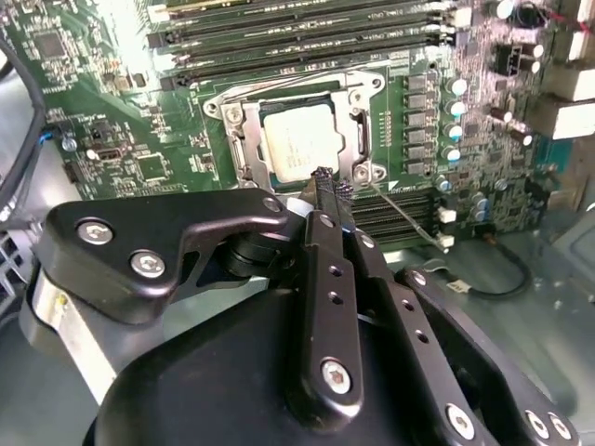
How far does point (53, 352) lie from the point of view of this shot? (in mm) roughly 80 millimetres
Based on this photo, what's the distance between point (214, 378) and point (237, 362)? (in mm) roughly 6 millimetres
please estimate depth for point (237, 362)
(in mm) roughly 65 millimetres
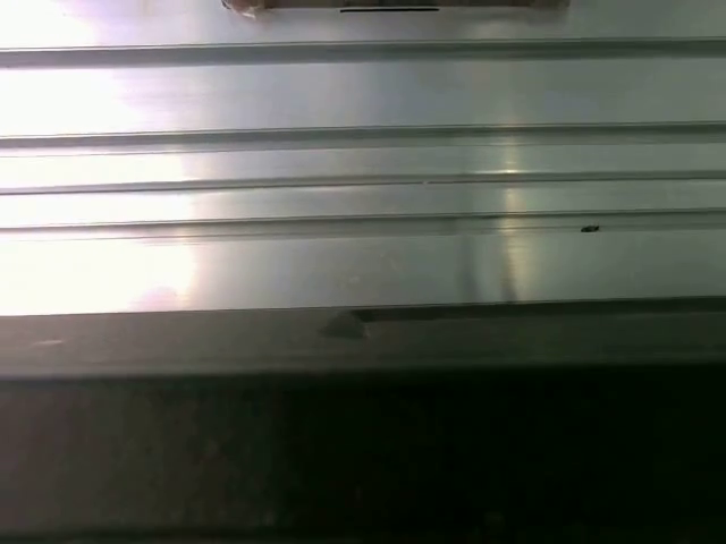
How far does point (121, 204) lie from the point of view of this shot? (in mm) roughly 207 millimetres
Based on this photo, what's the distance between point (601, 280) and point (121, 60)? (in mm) roughly 250 millimetres
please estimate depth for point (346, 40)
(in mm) roughly 202 millimetres
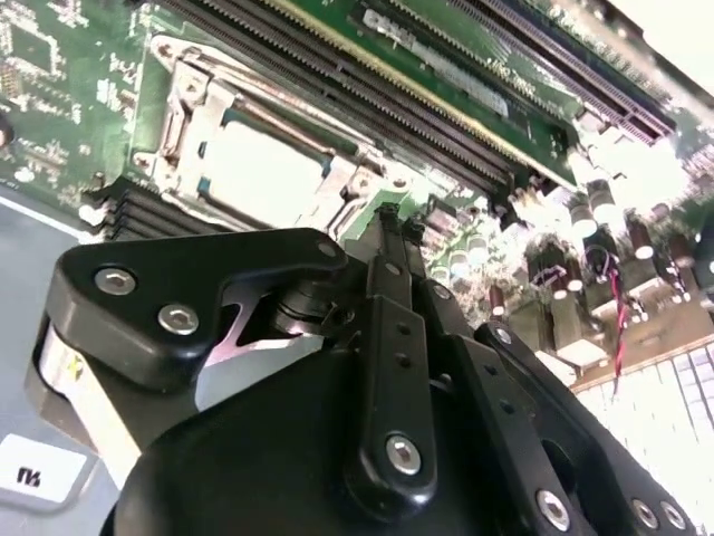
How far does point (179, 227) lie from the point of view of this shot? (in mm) roughly 214 millimetres
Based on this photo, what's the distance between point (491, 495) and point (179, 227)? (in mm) roughly 189 millimetres
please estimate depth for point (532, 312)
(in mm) roughly 211 millimetres
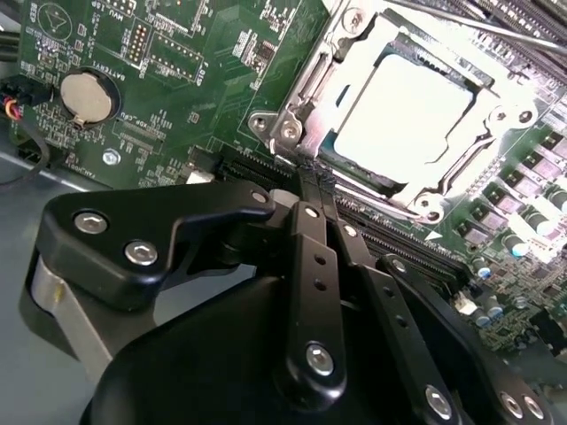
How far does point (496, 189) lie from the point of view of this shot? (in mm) roughly 160 millimetres
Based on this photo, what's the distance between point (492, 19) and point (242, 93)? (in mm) roughly 95 millimetres
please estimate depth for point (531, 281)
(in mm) roughly 190 millimetres
